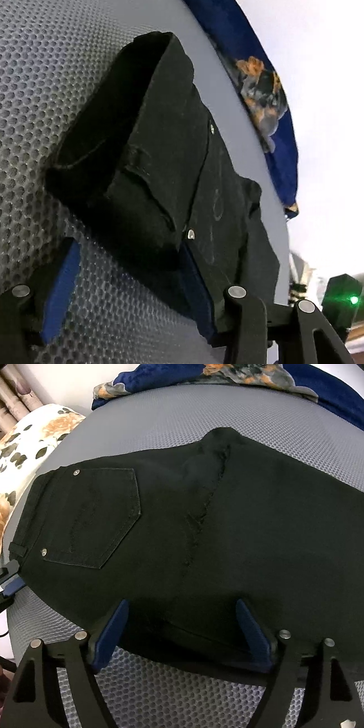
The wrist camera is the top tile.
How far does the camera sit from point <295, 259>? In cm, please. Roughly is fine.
It's roughly 114 centimeters from the lens.

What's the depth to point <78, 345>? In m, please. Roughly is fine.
Estimated at 0.11 meters.

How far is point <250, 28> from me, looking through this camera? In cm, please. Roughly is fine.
It's roughly 52 centimeters from the lens.

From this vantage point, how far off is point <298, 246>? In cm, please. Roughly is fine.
It's roughly 114 centimeters from the lens.

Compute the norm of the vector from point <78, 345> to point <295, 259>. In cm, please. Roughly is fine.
Around 125 centimeters, point to point.

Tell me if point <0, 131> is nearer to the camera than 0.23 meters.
Yep.

